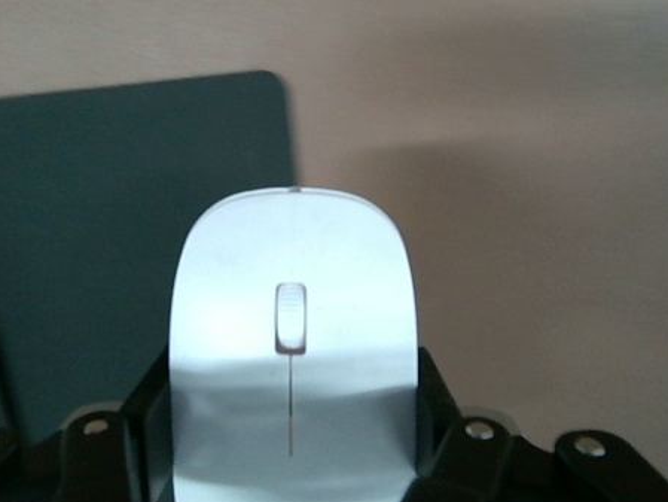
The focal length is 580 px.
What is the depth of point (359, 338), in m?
0.13
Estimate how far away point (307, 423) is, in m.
0.13
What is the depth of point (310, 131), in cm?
22.9
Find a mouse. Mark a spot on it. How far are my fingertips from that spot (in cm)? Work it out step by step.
Where the fingertips would meet: pixel (297, 391), depth ≈ 16.4 cm
Mouse: pixel (293, 364), depth ≈ 12.9 cm
Forward = object depth - fingertip depth = 12.9 - 16.4 = -3.5 cm
Right of the fingertips ≈ 0.1 cm
Down from the fingertips ≈ -1.9 cm
Distance = sqrt(forward^2 + right^2 + down^2) = sqrt((-3.5)^2 + 0.1^2 + (-1.9)^2) = 4.0 cm
